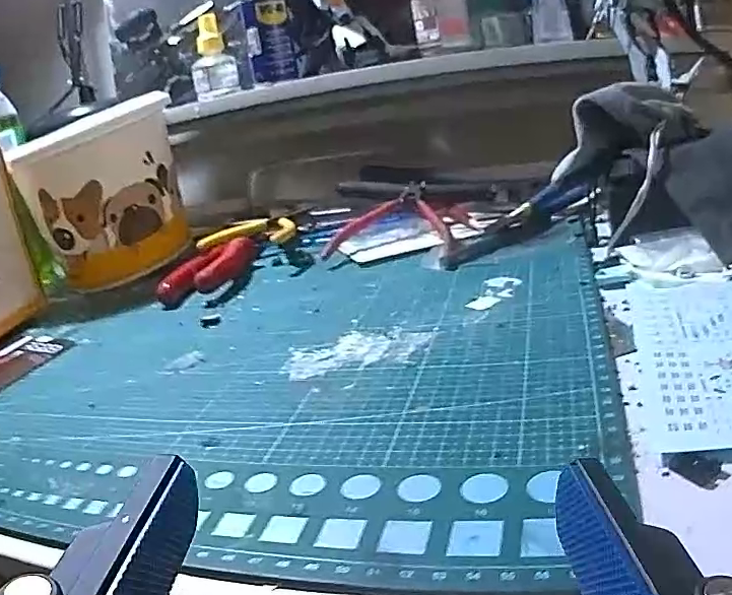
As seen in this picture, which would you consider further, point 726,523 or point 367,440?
point 367,440

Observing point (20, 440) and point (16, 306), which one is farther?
point (16, 306)

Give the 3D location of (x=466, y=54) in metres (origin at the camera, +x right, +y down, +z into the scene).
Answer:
(0.087, -0.211, 0.512)

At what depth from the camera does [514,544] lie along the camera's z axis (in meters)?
0.174

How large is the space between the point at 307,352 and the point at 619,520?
25.8 cm

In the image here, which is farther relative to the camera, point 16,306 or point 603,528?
point 16,306

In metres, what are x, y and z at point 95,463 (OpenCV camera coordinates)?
(-0.122, 0.074, 0.257)

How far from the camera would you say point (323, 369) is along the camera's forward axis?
0.314 metres

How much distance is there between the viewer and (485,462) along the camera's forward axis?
217 mm

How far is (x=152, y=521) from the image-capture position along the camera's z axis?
0.092 m

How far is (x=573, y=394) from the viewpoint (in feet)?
0.813

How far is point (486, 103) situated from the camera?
2.002 feet

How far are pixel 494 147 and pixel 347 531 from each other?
503mm

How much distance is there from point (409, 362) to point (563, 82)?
40.1 cm

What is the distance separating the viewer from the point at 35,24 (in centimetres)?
73.8

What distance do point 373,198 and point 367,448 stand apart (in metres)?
0.340

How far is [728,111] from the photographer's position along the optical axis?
53.8 centimetres

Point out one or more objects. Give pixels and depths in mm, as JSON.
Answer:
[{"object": "green cutting mat", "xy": [377, 384], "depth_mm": 288}, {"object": "grey cloth", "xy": [711, 171], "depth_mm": 349}, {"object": "paper bowl", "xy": [103, 206], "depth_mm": 499}]
